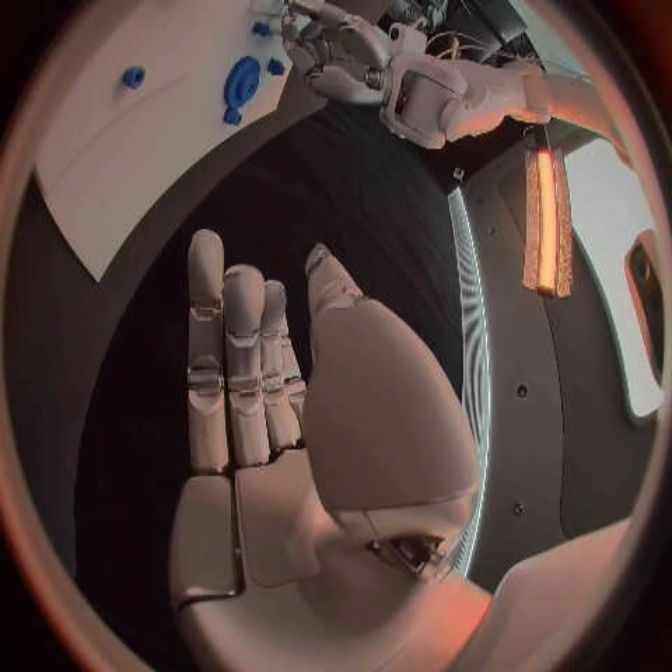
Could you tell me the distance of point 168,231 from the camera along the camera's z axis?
0.20 m

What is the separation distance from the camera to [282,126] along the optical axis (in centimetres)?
35.5

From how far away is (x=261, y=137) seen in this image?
0.30 m

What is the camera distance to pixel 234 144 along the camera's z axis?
23.5cm
